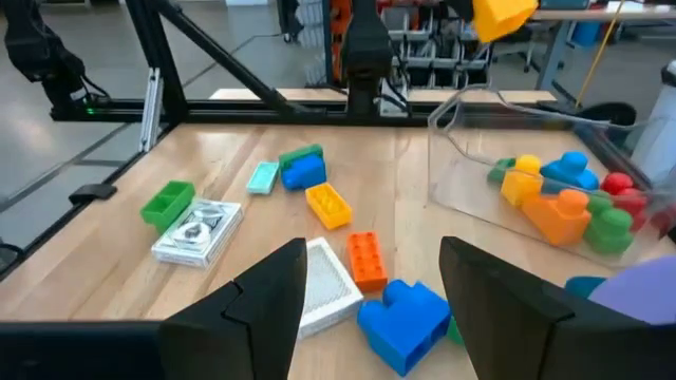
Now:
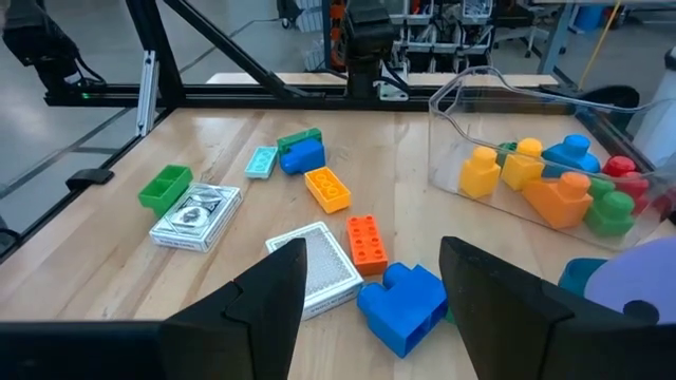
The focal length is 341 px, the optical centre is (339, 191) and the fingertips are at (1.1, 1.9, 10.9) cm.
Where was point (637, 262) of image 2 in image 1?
[637, 281]
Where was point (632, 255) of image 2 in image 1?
[631, 274]
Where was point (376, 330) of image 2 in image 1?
[377, 349]
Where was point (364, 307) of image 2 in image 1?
[365, 325]
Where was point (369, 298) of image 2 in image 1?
[369, 315]
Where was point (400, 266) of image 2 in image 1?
[400, 283]
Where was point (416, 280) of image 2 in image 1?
[416, 297]
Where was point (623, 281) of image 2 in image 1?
[623, 300]
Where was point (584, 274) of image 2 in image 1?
[584, 293]
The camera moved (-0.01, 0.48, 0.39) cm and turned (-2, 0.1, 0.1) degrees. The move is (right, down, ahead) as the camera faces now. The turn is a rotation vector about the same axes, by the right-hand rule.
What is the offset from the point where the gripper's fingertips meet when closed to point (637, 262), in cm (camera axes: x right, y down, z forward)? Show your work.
Same point in image 1: (637, 281)
Lens distortion: small
Without the rotation = (637, 281) rotated by (2, -0.1, -0.1) degrees = (634, 268)
Parallax in y = 268 - 262 = 6 px, too small to triangulate
Estimated depth: about 20.1 cm
Right of the camera: about 17.8 cm
Down from the camera: about 4.2 cm
Offset = (right, down, depth) - fingertips = (17.8, 4.2, 20.1) - (1.1, 1.9, 10.9) = (16.7, 2.3, 9.2) cm
Between the fingers? no
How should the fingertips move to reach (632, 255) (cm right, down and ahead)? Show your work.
Same point in image 1: (631, 274)
Lens distortion: small
Without the rotation = (631, 274) rotated by (2, -0.1, -0.1) degrees = (628, 261)
Parallax in y = 261 - 255 = 6 px, too small to triangulate
Estimated depth: about 20.6 cm
Right of the camera: about 17.9 cm
Down from the camera: about 3.9 cm
Offset = (right, down, depth) - fingertips = (17.9, 3.9, 20.6) - (1.1, 1.9, 10.9) = (16.8, 2.0, 9.7) cm
Between the fingers? no
